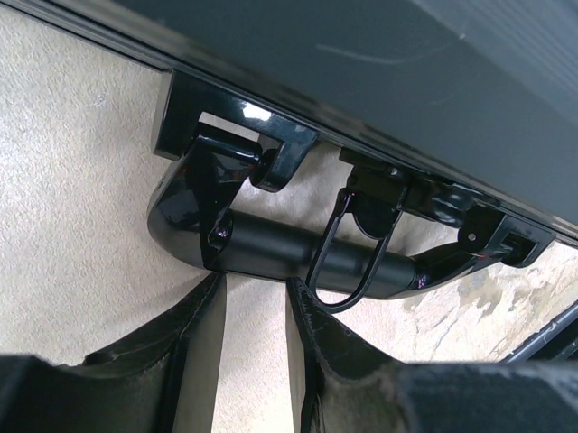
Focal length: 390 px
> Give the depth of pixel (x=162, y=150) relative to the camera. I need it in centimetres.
8.7cm
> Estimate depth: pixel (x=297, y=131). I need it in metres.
0.090m
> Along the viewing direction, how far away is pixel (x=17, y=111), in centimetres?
10.8cm
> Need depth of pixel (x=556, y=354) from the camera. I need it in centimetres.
30.8cm
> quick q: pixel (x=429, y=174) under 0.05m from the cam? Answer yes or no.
no
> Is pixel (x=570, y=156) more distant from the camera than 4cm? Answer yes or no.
yes
